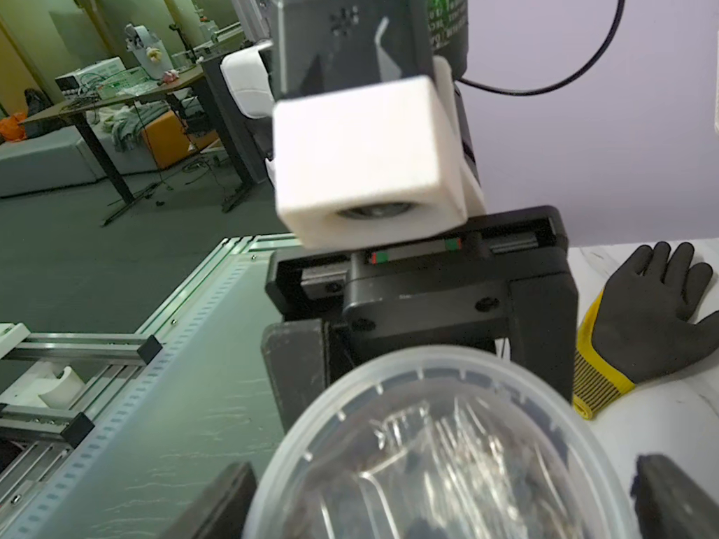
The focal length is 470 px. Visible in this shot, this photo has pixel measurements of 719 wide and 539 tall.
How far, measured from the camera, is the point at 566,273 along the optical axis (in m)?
0.131

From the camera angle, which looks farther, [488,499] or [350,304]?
[350,304]

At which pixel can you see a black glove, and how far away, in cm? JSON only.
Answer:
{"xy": [651, 314], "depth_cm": 44.6}

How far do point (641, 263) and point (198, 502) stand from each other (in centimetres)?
53.9

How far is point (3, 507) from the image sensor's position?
63.9 centimetres

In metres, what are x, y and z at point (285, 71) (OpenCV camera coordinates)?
(-0.012, -0.033, 0.084)

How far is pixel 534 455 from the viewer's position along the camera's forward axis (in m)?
0.084

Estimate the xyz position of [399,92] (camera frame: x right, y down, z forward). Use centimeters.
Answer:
(0.7, -2.8, 7.7)

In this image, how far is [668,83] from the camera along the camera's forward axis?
473 millimetres

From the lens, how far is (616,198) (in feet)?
1.908

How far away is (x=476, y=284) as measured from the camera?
0.139m

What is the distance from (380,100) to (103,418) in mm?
724

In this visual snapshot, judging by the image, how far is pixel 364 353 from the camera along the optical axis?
0.536ft

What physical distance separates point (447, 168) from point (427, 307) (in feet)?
0.238

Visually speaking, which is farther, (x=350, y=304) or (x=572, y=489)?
(x=350, y=304)

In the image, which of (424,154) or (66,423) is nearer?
(424,154)

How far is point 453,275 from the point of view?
14.3 cm

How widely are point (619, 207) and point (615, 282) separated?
146 mm
